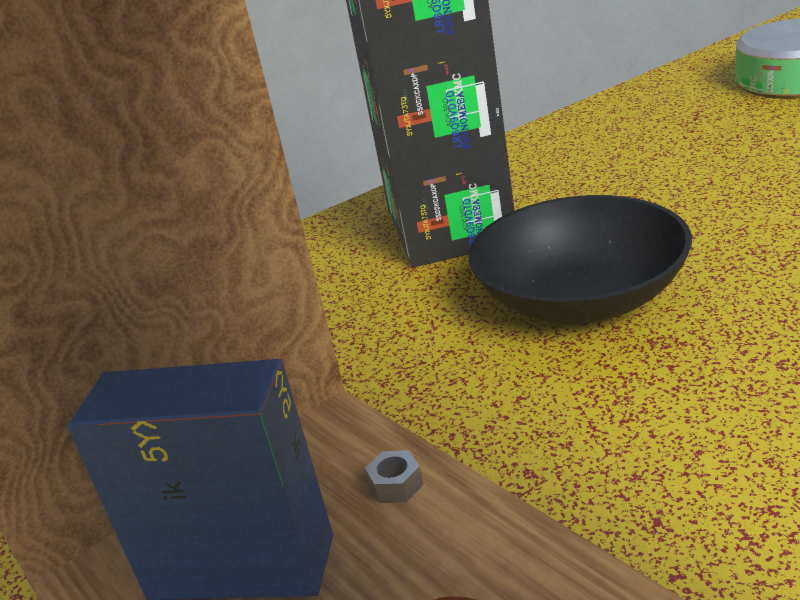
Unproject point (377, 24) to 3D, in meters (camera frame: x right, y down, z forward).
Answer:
(-0.012, -0.141, 0.472)

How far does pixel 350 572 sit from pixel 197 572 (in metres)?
0.054

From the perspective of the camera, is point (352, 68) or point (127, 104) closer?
point (127, 104)

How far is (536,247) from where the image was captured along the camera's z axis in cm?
51.3

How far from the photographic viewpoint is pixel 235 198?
1.199 feet

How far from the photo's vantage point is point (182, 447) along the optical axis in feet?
0.974

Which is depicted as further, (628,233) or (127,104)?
(628,233)

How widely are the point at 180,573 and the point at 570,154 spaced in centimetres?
42.3

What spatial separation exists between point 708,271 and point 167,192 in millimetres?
286

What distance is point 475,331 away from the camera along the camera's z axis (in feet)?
1.554

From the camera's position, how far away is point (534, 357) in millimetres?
445

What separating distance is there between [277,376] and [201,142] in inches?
4.02

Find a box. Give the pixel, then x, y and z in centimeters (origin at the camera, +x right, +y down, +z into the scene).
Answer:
[207, 480], at (-6.3, 5.9, 30.3)

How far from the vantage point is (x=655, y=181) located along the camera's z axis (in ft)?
1.921

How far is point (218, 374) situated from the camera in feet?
1.008

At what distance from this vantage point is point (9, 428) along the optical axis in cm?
33.4

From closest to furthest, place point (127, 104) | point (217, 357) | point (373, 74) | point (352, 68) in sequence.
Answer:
point (127, 104), point (217, 357), point (373, 74), point (352, 68)

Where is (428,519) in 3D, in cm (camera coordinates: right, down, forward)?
(1.1, 8.3, 35.0)
